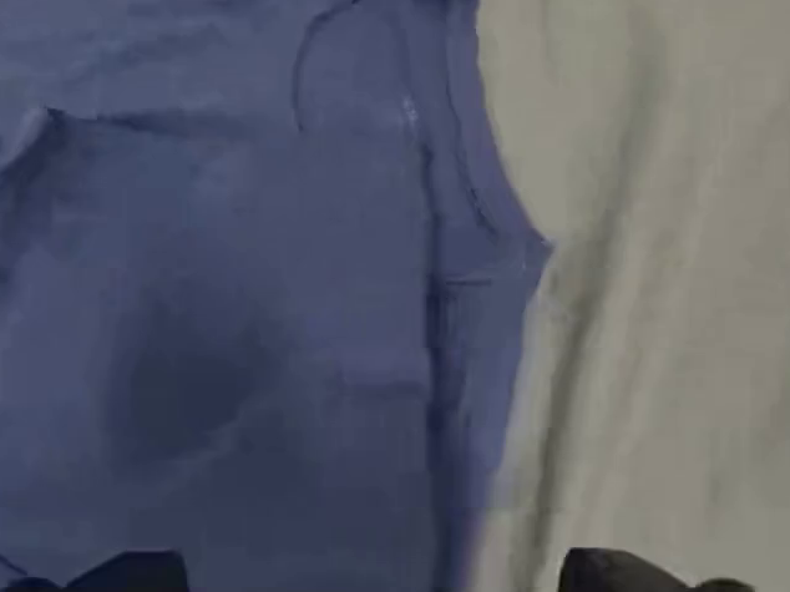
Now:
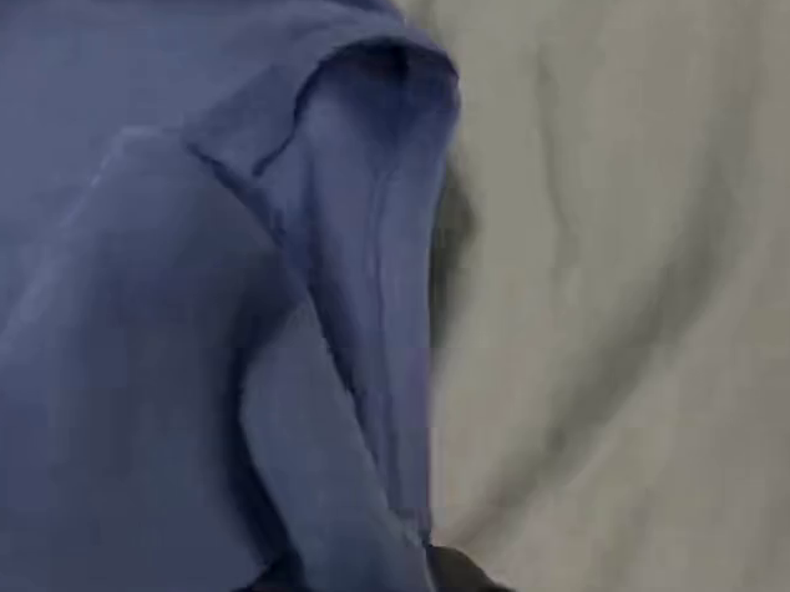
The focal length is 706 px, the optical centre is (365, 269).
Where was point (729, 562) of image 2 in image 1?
[664, 248]
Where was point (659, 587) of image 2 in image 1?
[614, 257]
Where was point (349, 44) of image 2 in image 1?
out of view
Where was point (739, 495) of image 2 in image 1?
[671, 210]
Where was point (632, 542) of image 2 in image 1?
[593, 228]
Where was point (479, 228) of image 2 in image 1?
[492, 50]
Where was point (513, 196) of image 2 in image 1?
[517, 35]
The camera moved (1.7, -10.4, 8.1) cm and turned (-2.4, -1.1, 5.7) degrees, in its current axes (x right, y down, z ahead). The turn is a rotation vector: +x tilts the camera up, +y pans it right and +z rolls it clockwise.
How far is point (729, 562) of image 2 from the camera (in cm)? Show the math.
In image 1: (664, 248)
Lens distortion: too large to triangulate
Depth by eye ≈ 15.8 cm
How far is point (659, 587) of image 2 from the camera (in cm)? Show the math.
In image 1: (614, 257)
Lens distortion: too large to triangulate
Depth by eye ≈ 15.9 cm
